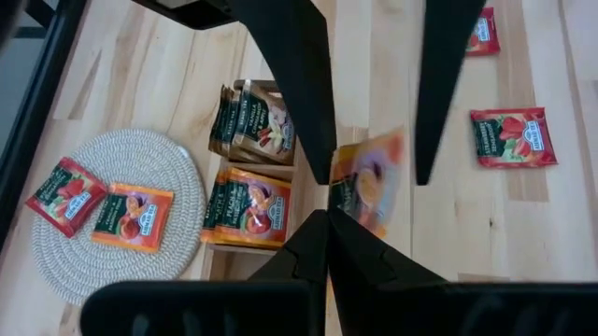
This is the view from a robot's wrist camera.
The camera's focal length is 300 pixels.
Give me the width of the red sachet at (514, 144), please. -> 72 mm
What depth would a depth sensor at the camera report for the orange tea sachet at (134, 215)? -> 319 mm
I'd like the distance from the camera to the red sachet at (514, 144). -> 309 mm
